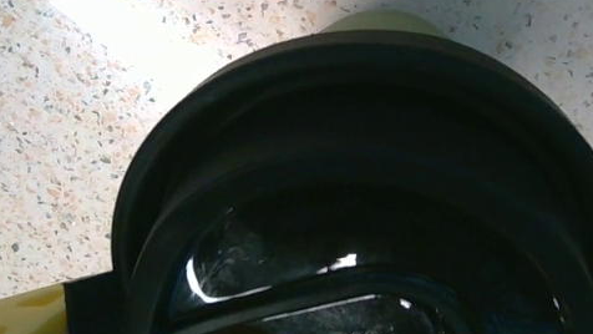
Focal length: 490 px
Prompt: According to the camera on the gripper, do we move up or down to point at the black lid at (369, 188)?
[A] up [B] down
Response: A

